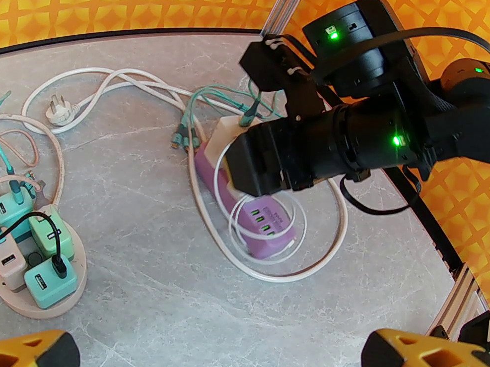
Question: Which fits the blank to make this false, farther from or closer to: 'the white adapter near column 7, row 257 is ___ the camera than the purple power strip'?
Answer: farther from

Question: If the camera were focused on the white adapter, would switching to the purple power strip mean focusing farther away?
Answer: yes

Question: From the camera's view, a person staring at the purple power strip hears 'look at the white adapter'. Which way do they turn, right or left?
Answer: left

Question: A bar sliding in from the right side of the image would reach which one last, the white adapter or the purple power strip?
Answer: the white adapter

